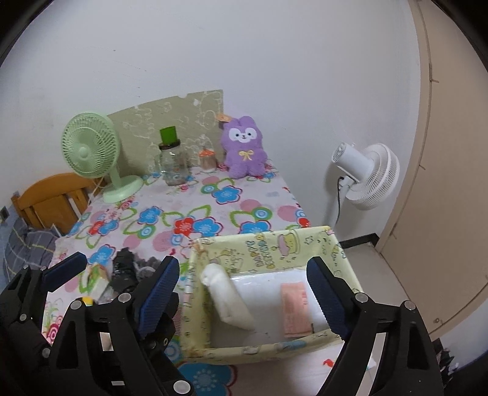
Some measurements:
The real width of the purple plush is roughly 119mm.
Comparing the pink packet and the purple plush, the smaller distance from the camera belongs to the pink packet.
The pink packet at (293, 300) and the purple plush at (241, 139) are 483mm apart.
